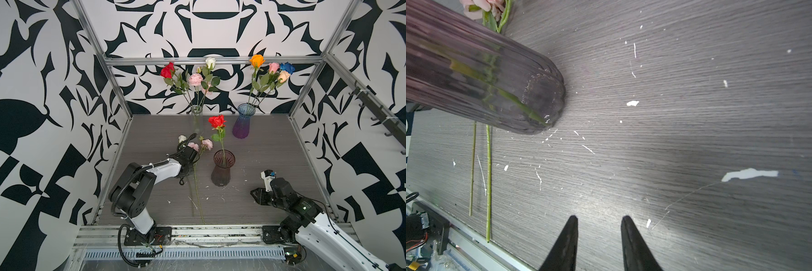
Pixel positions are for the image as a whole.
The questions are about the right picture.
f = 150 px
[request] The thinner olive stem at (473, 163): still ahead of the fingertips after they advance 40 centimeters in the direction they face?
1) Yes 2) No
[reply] 2
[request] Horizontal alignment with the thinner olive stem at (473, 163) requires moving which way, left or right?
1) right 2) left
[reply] 2
